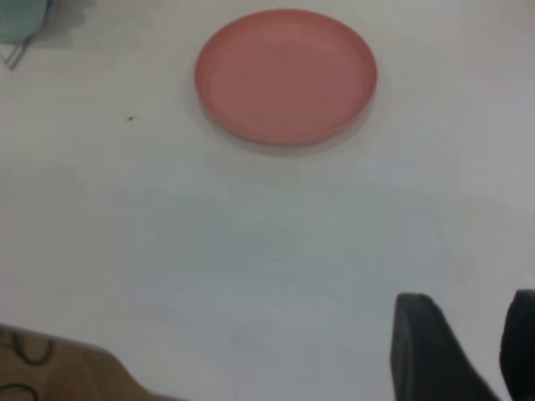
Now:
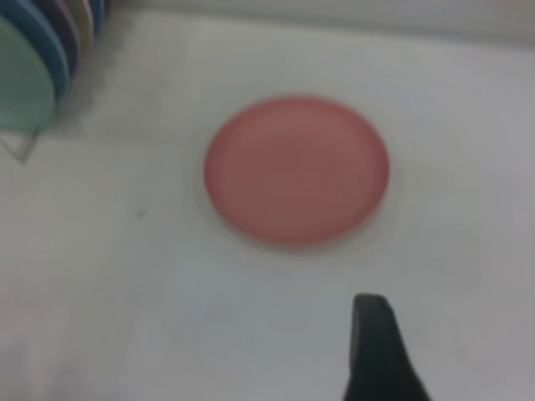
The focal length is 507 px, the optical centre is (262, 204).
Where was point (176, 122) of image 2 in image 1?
[167, 36]
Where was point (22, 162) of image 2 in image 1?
[12, 69]
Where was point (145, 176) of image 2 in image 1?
[136, 83]
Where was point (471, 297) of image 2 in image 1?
[453, 188]
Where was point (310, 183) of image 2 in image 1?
[300, 90]
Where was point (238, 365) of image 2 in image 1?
[228, 247]
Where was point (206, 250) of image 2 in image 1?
[196, 148]
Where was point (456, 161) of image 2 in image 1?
[441, 72]
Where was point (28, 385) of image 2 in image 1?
[17, 266]
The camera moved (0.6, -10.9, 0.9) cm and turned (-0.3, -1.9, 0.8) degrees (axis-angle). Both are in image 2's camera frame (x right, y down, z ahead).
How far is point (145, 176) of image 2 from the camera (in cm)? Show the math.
Match in image 1: (136, 83)
Lens distortion: small
Without the rotation = (136, 83) rotated by (0.3, 1.9, -0.8) degrees = (152, 83)
Parallax in y = 83 - 176 = -93 px
Pixels from centre = 83 - 204 = -121 px
Depth = (focal length × move down - pixels from centre × move ahead) / parallax = (507 × (-10.9) - (-121) × 0.9) / (-93) = (-5526.3 - (-108.9)) / (-93) = -5417.4 / (-93) = 58.3 cm
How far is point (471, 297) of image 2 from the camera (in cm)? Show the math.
Match in image 1: (453, 188)
Lens distortion: small
Without the rotation = (453, 188) rotated by (0.3, 1.9, -0.8) degrees = (472, 182)
Parallax in y = 182 - 297 = -115 px
Pixels from centre = 182 - 204 = -22 px
Depth = (focal length × move down - pixels from centre × move ahead) / parallax = (507 × (-10.9) - (-22) × 0.9) / (-115) = (-5526.3 - (-19.8)) / (-115) = -5506.5 / (-115) = 47.9 cm
